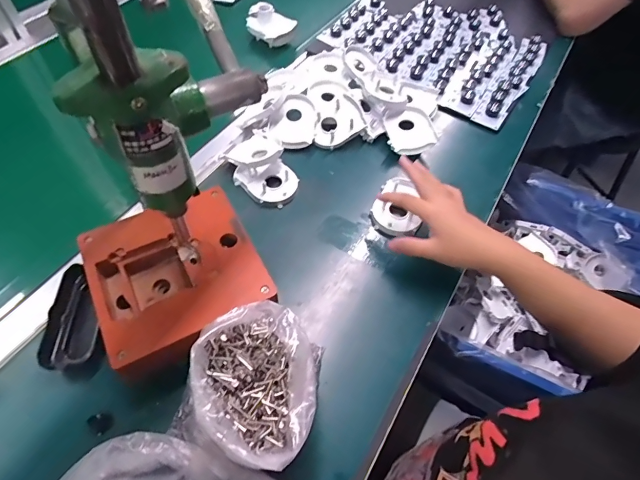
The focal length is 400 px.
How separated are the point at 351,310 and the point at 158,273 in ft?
0.678

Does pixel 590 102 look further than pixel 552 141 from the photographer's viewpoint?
No

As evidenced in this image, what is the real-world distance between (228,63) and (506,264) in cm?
32.0

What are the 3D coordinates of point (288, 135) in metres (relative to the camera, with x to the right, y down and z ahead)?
(-0.044, -0.148, 0.566)

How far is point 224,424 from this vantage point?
0.287m

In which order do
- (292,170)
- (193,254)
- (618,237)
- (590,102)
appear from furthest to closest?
(590,102)
(618,237)
(292,170)
(193,254)

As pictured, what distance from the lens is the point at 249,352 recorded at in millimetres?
328

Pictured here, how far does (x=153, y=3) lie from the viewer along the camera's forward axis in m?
0.212

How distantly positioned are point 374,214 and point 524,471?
328mm

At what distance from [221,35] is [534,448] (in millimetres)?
347

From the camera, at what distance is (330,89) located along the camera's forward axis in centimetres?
62.6

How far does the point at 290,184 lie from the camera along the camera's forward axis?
1.731 ft

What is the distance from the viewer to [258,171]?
0.530 metres

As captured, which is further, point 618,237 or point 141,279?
point 618,237

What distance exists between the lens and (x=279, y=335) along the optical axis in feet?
1.095

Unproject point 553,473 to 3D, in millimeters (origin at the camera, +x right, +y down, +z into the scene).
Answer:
(129, 129, 222)

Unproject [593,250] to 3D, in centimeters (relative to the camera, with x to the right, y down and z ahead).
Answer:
(50.7, 1.9, 74.5)

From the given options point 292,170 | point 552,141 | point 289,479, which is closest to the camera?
point 289,479

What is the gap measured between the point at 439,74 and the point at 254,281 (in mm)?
496

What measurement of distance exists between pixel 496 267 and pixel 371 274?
134 millimetres

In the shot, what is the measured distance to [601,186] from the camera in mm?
1202

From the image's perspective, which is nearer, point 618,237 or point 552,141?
point 618,237

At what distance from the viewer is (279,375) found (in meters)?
0.318
